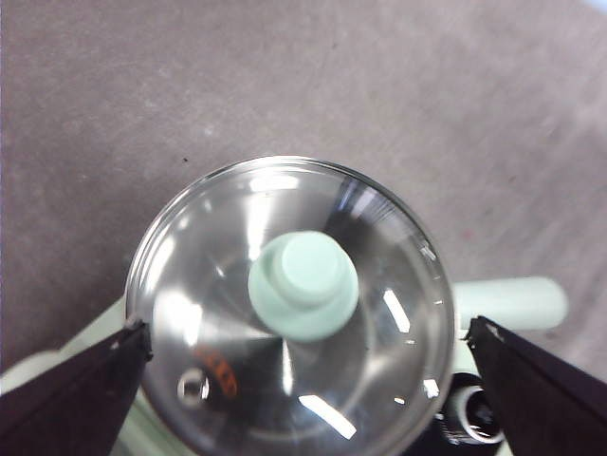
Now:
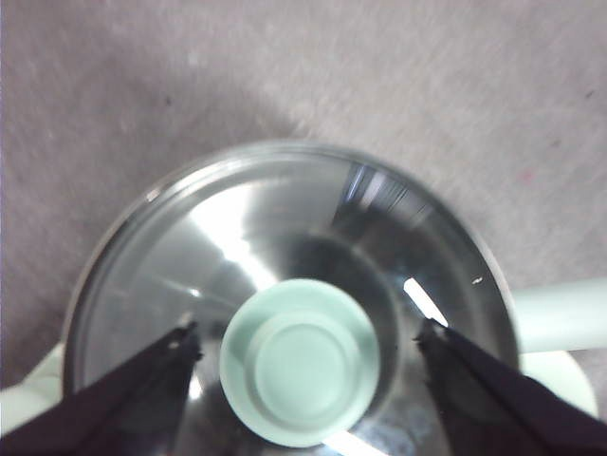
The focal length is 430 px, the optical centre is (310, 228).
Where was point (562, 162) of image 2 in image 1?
[494, 226]
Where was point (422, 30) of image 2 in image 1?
[385, 126]
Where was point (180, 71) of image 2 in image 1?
[197, 139]
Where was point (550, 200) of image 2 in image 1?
[487, 254]
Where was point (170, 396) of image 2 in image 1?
on the gripper
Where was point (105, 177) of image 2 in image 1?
[127, 212]
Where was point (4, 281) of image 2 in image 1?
[23, 293]
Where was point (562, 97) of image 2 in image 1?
[491, 179]
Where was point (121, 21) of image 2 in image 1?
[154, 100]
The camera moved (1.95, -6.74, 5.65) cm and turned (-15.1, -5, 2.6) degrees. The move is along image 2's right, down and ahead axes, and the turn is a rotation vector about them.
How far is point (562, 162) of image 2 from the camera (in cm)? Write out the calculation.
In image 1: (494, 226)
Lens distortion: small
Without the rotation = (494, 226) rotated by (15.1, 5, -2.6) degrees = (546, 97)
Shift in y = 97 − 162 = -65 px
Pixels from centre = 97 − 228 = -131 px
Depth = (focal length × move down − pixels from centre × move ahead) ÷ shift = (430 × (-6.74) − (-131) × 5.65) ÷ (-65) = (-2898.2 − (-740.15)) ÷ (-65) = -2158.05 ÷ (-65) = 33.2 cm
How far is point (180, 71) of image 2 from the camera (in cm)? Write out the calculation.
In image 1: (197, 139)
Lens distortion: small
Without the rotation = (197, 139) rotated by (15.1, 5, -2.6) degrees = (221, 19)
Shift in y = 19 − 71 = -52 px
Pixels from centre = 19 − 228 = -209 px
Depth = (focal length × move down − pixels from centre × move ahead) ÷ shift = (430 × (-6.74) − (-209) × 5.65) ÷ (-52) = (-2898.2 − (-1180.85)) ÷ (-52) = -1717.35 ÷ (-52) = 33.0 cm
